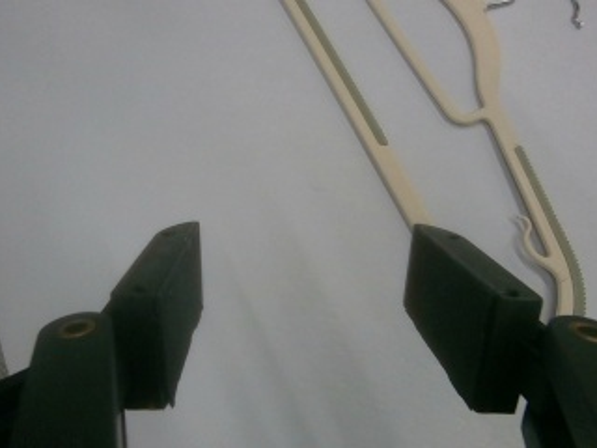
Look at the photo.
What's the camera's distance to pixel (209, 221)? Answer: Approx. 19 cm
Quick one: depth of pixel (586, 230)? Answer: Approx. 23 cm
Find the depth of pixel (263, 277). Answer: Approx. 19 cm
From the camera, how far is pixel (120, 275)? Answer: Approx. 18 cm
